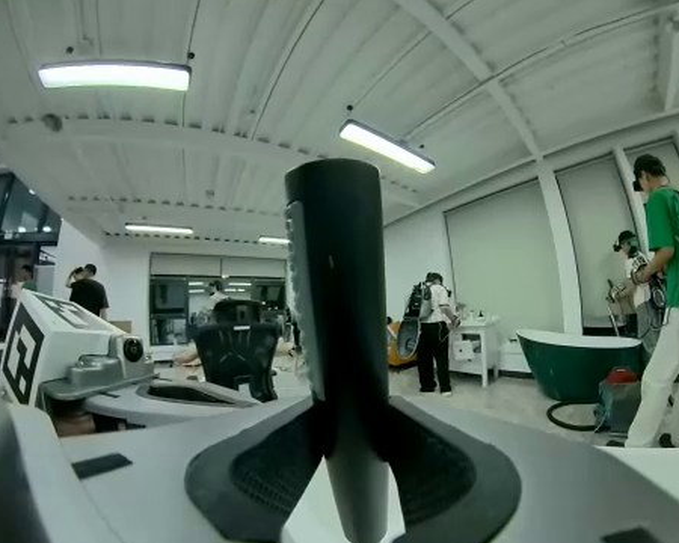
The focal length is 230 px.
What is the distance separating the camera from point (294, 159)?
8.278 ft

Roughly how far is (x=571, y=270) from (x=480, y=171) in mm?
1774

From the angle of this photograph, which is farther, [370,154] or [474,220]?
[474,220]

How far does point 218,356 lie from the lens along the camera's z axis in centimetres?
123.1

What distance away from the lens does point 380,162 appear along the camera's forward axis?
2857 mm

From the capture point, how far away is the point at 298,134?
90.90 inches

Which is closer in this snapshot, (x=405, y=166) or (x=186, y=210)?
(x=405, y=166)

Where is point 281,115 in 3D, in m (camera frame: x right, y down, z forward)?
(-0.585, -1.529, 2.005)

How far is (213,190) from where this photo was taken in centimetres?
327.1

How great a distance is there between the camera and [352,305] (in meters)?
0.07

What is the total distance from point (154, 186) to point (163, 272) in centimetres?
249.6

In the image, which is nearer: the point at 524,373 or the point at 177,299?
the point at 524,373

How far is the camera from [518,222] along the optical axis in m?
2.57

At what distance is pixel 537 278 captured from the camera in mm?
2321

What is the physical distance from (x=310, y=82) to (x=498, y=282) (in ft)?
10.66

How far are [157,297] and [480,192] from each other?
6727 mm

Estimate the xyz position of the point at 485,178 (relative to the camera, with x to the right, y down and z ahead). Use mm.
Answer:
(2138, -1418, 2917)

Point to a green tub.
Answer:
(574, 364)
